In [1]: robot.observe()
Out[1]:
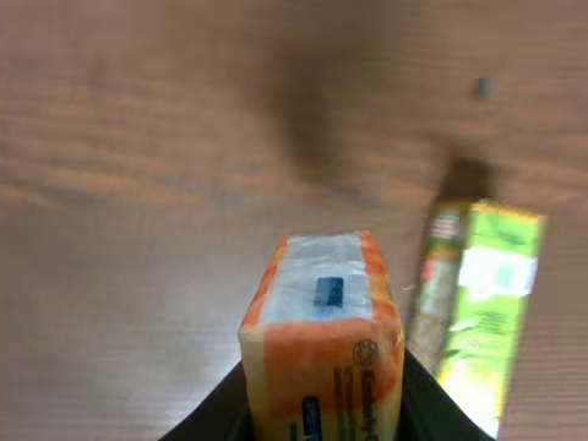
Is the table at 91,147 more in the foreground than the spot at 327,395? nope
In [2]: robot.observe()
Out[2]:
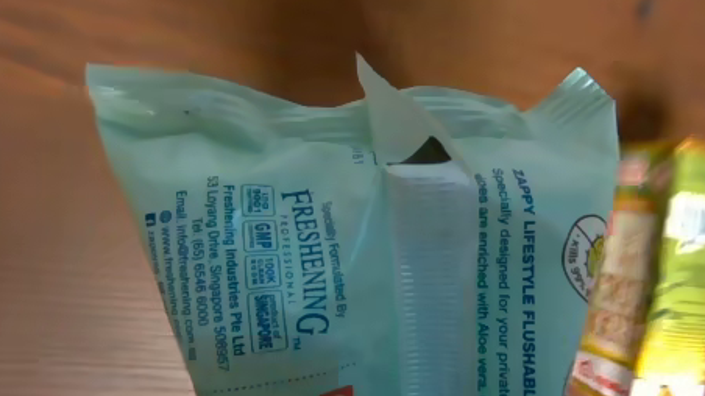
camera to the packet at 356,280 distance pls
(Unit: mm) Depth: 68 mm.
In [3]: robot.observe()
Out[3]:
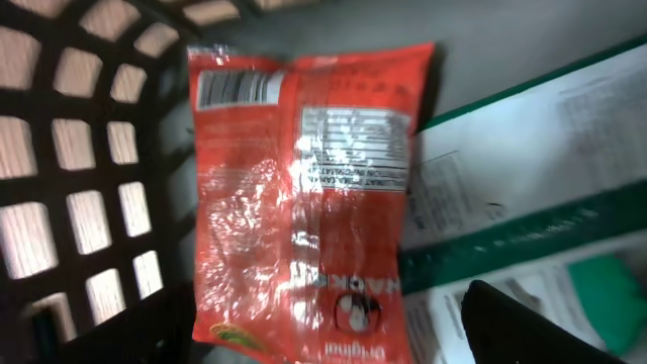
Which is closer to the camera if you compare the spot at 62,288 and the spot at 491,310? The spot at 491,310, I think.
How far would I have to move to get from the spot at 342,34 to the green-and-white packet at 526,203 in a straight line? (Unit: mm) Just about 108 mm.
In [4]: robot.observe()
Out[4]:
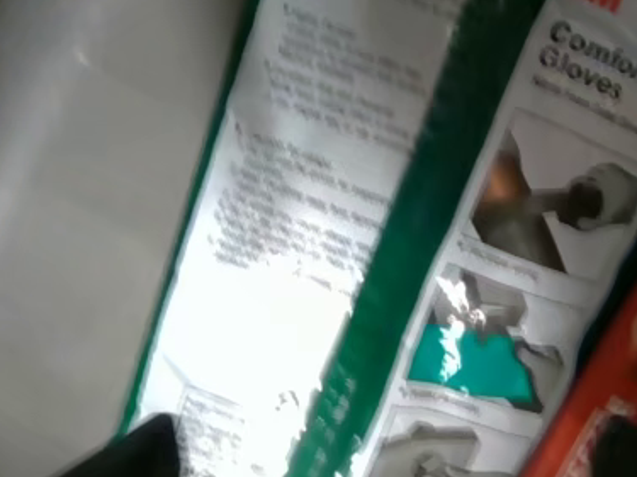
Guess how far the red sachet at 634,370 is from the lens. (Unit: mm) Its depth is about 167 mm.
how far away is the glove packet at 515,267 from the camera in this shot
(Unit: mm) Approximately 162 mm.
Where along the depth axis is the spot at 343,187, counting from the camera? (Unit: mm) 160 mm from the camera.
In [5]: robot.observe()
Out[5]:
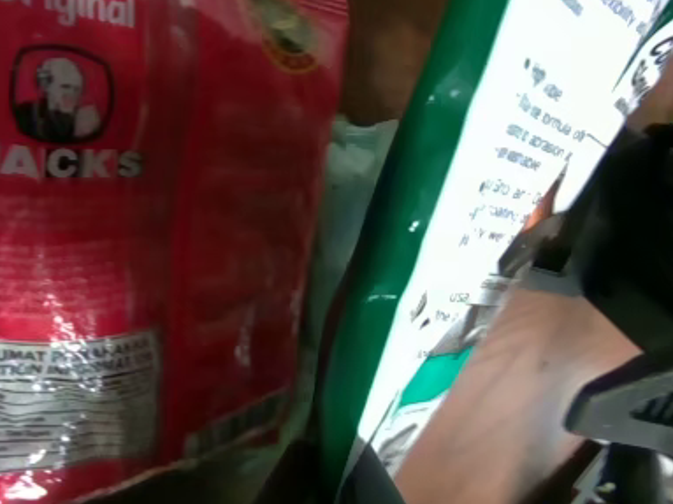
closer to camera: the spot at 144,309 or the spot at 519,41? The spot at 519,41 sits closer.
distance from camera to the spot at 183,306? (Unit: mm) Close to 133 mm.
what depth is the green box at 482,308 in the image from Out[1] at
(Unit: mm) The depth is 188 mm.
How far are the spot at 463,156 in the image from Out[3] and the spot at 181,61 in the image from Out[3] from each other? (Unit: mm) Close to 142 mm.
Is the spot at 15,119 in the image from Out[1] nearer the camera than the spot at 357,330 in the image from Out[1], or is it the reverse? Pretty sure it's the spot at 357,330 in the image from Out[1].
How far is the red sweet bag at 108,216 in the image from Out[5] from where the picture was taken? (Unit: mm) It's about 114 mm away.
